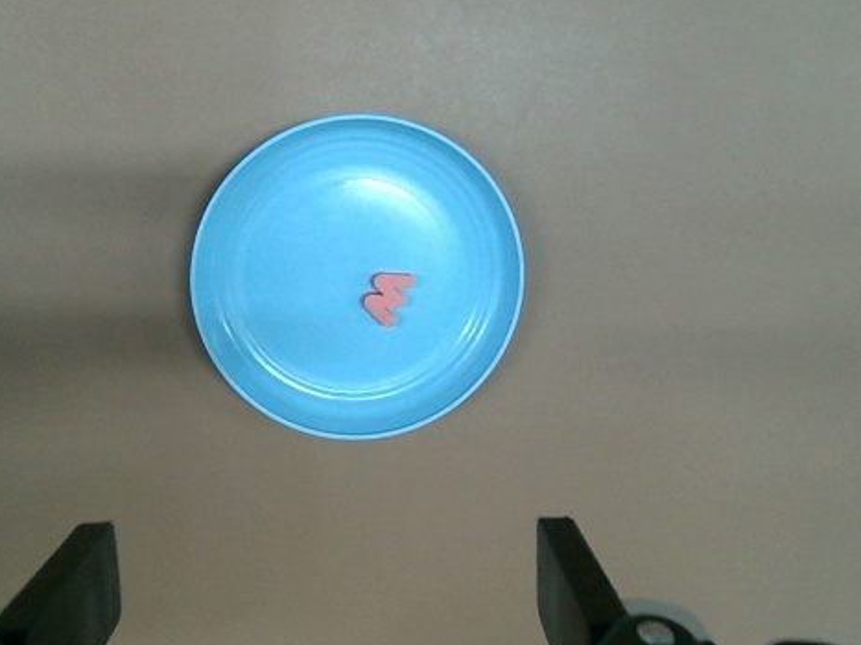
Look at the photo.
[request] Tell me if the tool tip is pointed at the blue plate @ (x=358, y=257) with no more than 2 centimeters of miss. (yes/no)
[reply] No.
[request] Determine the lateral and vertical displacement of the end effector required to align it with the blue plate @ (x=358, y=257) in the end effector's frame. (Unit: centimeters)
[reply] right: 0.3; up: 3.6
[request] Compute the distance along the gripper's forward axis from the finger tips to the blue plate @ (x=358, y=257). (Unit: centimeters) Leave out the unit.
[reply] 27.6
